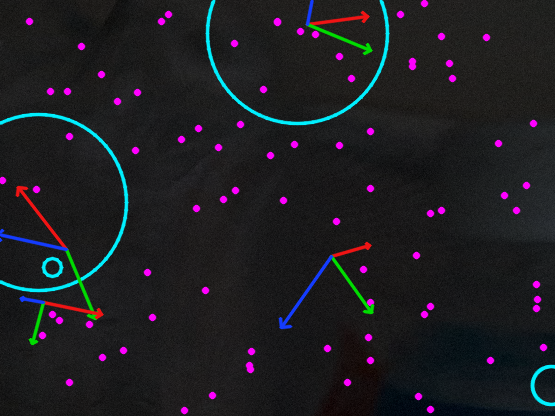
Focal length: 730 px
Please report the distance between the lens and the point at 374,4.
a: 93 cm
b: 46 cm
b

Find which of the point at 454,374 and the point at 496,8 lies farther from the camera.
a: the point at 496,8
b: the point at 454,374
a

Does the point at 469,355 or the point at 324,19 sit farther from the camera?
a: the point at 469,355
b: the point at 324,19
b

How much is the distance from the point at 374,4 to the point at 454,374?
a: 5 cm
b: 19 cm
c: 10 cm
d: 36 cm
d

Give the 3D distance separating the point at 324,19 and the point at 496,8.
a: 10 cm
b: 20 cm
a

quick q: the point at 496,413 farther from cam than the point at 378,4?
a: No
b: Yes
a

